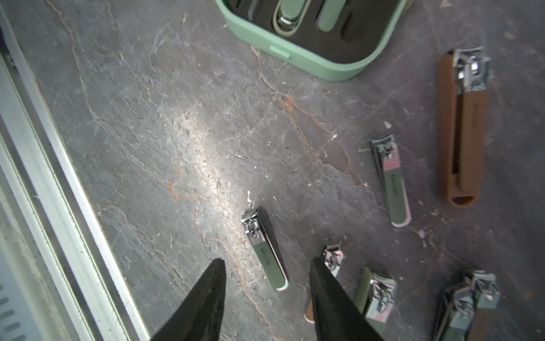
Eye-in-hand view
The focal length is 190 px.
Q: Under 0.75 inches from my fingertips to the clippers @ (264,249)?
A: no
